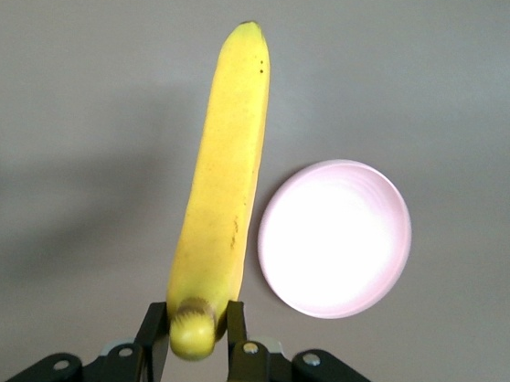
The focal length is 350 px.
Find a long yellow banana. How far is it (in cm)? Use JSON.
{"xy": [208, 263], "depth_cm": 14.9}
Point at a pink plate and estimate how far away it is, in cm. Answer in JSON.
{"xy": [334, 237], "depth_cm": 44.5}
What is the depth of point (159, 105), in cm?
39.4
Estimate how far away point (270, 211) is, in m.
0.417
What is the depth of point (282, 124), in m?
0.422
